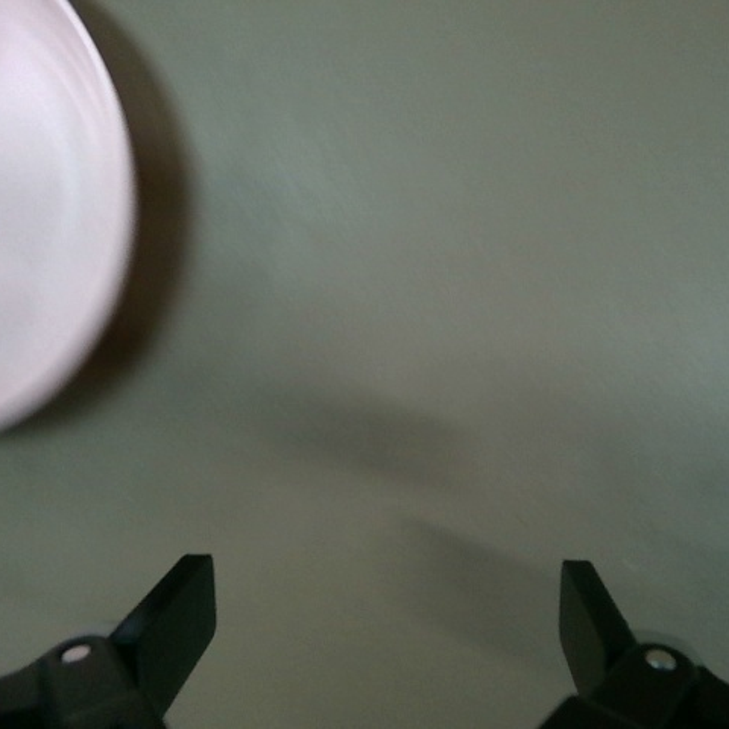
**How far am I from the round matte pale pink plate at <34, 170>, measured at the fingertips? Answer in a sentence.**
The Euclidean distance from the gripper fingertips to the round matte pale pink plate at <34, 170> is 214 mm.

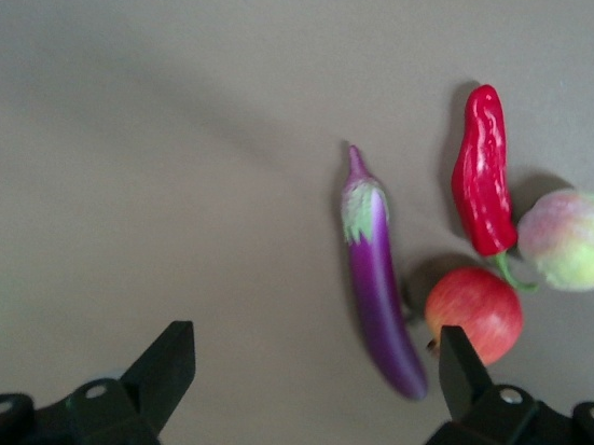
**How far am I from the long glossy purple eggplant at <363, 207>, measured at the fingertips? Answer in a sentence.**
The Euclidean distance from the gripper fingertips to the long glossy purple eggplant at <363, 207> is 175 mm.

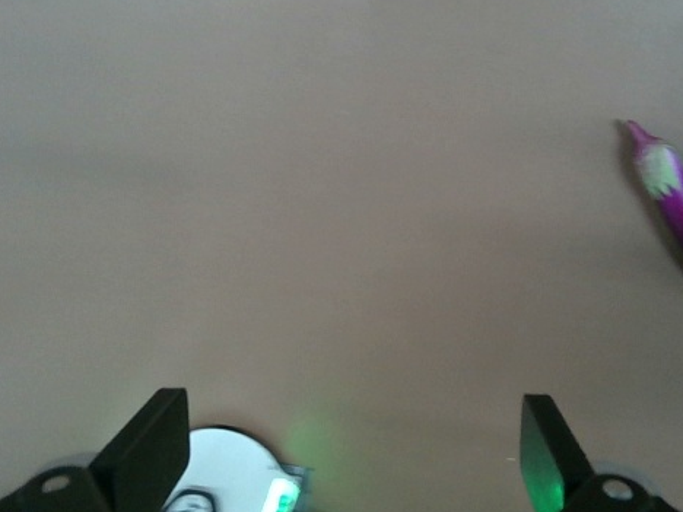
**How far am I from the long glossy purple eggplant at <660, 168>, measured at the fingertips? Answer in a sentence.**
The Euclidean distance from the gripper fingertips to the long glossy purple eggplant at <660, 168> is 448 mm.

